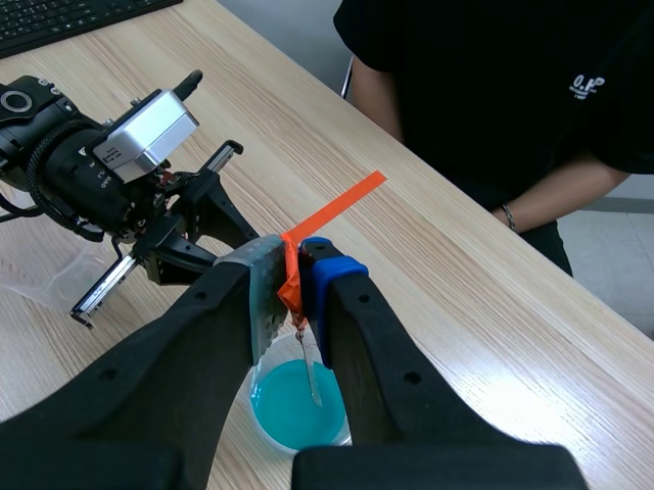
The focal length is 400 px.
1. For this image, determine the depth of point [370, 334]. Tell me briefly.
7.7 cm.
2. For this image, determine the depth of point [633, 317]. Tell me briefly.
132.4 cm.
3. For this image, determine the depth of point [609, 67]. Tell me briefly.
48.1 cm.
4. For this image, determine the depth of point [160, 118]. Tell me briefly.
20.6 cm.
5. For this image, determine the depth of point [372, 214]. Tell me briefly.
50.0 cm.
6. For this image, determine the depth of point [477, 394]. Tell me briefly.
40.0 cm.
